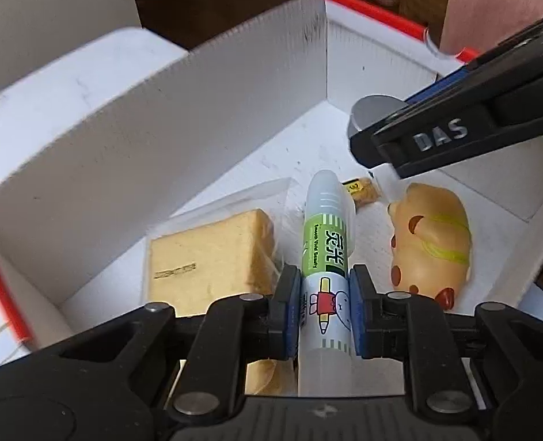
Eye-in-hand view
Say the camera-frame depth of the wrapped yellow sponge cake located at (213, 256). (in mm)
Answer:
The depth is 224 millimeters.
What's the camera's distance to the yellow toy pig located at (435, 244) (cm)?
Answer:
Maybe 22.2 centimeters.
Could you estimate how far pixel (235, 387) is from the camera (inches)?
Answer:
Close to 2.7 inches.
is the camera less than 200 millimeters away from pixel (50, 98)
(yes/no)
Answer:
No
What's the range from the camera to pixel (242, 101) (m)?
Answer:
0.294 meters, roughly.
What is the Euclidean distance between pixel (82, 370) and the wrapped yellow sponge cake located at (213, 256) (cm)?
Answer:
About 15.6 centimeters.
